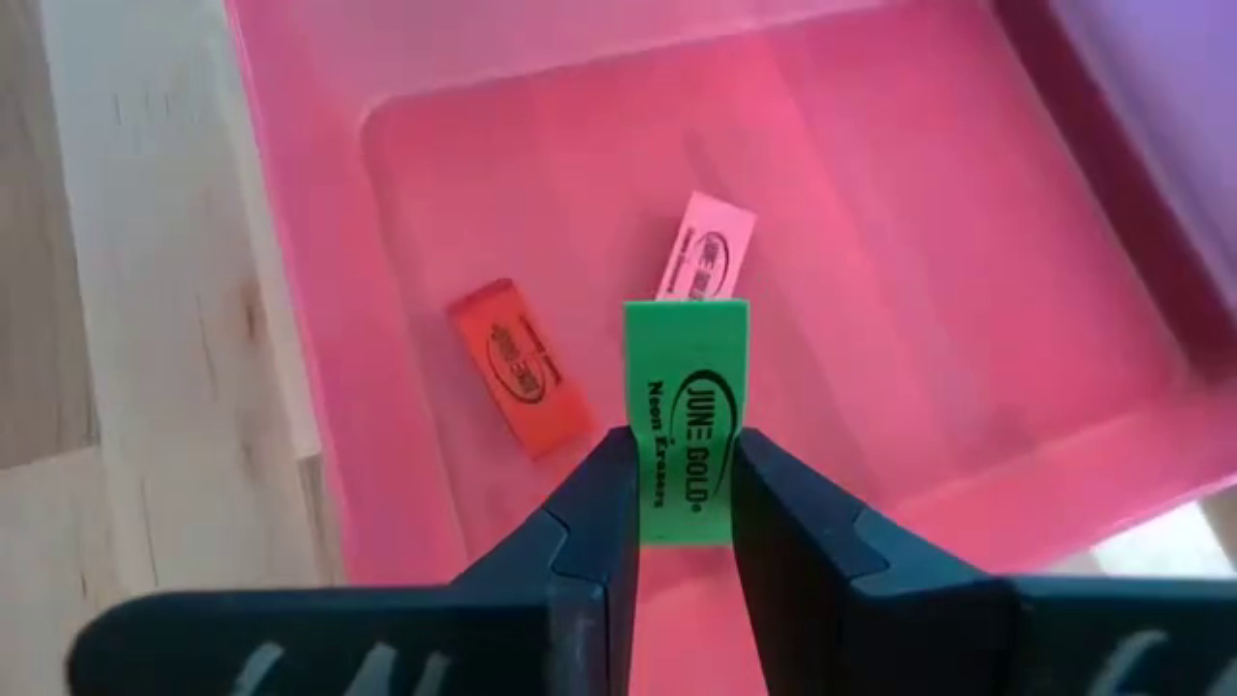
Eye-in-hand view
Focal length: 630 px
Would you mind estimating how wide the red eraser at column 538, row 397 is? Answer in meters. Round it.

0.02 meters

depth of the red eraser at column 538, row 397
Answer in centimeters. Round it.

17 centimeters

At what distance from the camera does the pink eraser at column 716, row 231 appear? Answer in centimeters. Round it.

19 centimeters

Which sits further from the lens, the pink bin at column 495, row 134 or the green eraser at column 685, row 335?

the pink bin

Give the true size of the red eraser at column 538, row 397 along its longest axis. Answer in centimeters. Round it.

5 centimeters

